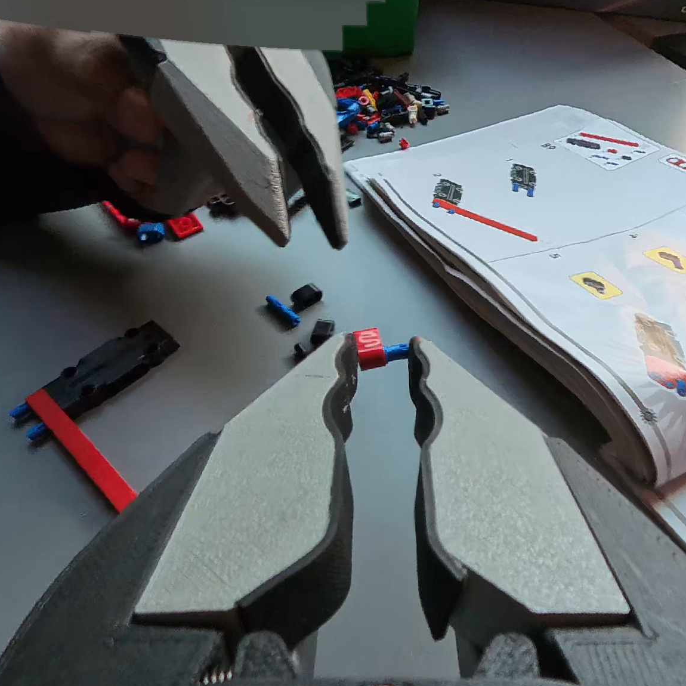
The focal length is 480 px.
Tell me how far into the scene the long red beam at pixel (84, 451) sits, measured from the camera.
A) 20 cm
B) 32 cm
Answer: A
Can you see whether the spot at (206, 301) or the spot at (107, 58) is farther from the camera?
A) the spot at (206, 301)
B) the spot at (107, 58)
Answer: A
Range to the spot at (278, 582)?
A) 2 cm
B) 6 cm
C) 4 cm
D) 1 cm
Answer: B
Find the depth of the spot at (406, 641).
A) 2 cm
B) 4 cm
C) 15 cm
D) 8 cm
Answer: C
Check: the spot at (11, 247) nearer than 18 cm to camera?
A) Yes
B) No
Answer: B
